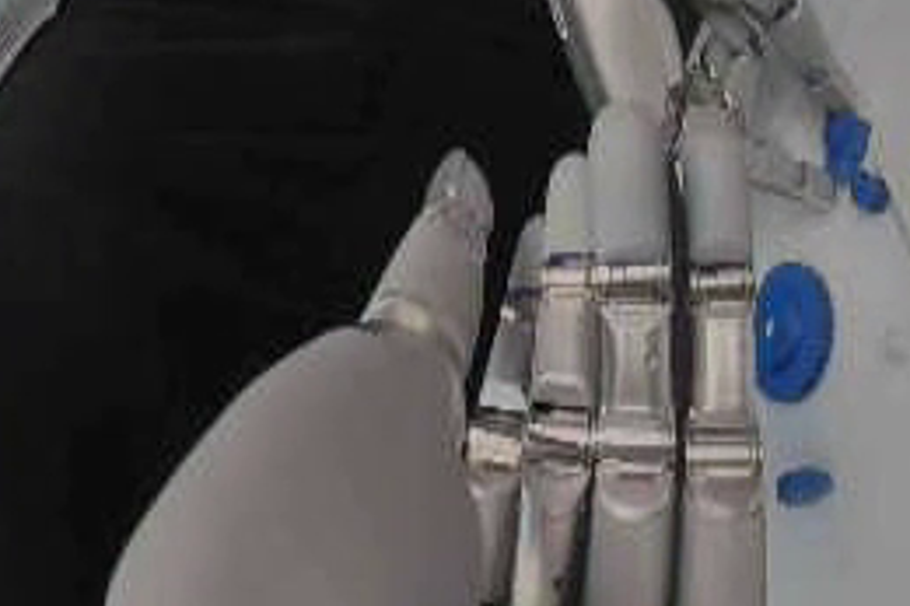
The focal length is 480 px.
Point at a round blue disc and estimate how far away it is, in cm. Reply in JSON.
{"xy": [792, 334], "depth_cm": 20.3}
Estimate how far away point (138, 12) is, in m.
1.33
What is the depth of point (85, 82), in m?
1.17
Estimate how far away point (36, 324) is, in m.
0.80
